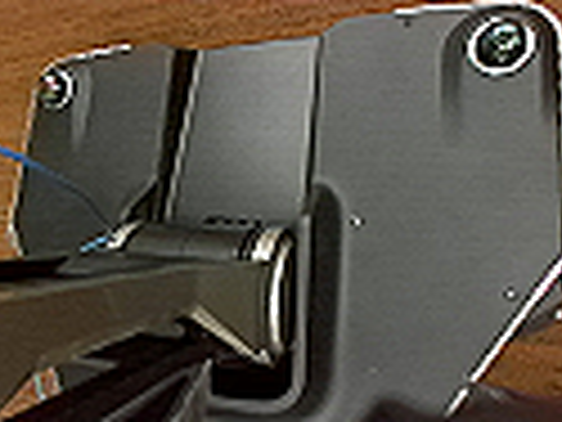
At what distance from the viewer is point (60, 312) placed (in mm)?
162

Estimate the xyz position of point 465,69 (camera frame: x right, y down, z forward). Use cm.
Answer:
(17.8, -13.7, 39.5)

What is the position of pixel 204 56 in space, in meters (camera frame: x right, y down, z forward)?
(-0.103, -0.210, 0.546)

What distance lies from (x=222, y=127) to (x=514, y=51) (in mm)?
322

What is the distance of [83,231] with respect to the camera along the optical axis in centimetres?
51.7

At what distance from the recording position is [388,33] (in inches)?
16.81

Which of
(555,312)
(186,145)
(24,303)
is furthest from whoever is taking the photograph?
(186,145)

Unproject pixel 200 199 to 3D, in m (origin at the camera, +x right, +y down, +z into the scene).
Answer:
(-0.100, -0.014, 0.500)

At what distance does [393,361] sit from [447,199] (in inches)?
6.21

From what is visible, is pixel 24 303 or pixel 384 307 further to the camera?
pixel 384 307

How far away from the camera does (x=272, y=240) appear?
0.34 meters

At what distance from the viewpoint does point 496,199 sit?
37.2cm

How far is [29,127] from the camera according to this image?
1.868 feet

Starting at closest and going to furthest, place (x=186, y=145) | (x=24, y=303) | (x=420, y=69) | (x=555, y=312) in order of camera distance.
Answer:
(x=24, y=303) → (x=555, y=312) → (x=420, y=69) → (x=186, y=145)

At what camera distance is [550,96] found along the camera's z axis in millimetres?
368

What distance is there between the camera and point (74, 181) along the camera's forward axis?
0.53 metres

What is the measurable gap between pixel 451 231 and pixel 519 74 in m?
0.16

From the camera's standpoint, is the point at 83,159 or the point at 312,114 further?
the point at 83,159

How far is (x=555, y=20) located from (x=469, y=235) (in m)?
0.21

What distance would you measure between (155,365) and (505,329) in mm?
294

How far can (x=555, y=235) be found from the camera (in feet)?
1.16

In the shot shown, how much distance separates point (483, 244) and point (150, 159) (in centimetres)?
37.9

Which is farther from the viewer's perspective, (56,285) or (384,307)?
(384,307)
